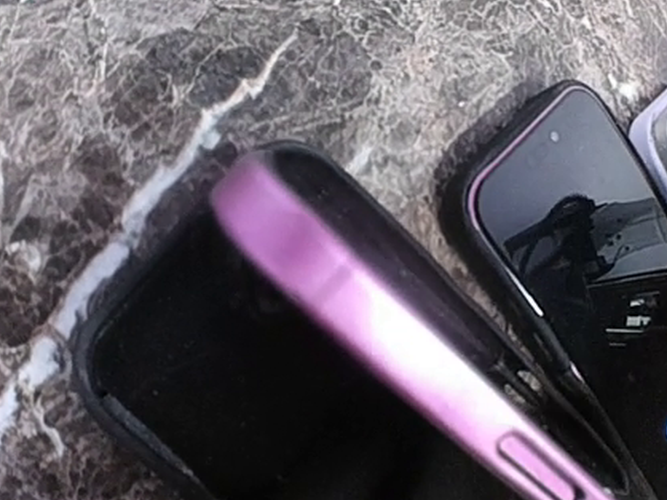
A string stretched from the point at [61, 459] to the point at [516, 174] would measure 0.131 m.
Of the point at [516, 174] and the point at [316, 473], the lower depth value goes to the point at [316, 473].
The distance between the lens and the point at [503, 326] is 0.146 m.
The camera sees the point at [69, 227] at a depth of 0.110 m.
